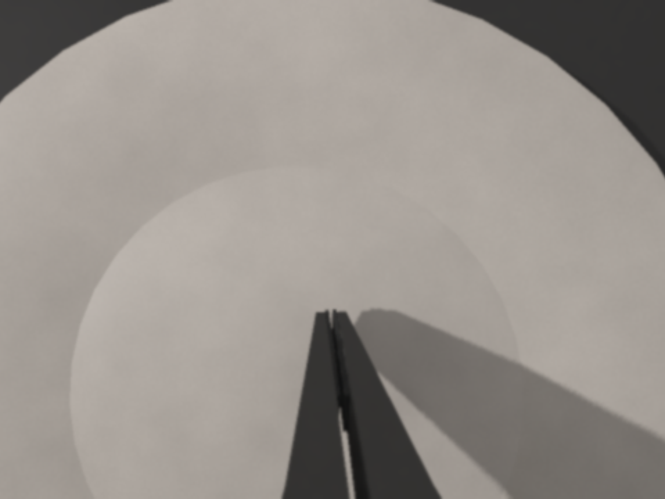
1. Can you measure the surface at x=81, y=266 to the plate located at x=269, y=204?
approximately 6.6 centimeters
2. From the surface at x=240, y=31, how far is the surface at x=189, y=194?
approximately 5.5 centimeters
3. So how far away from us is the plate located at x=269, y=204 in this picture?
approximately 15.3 centimeters
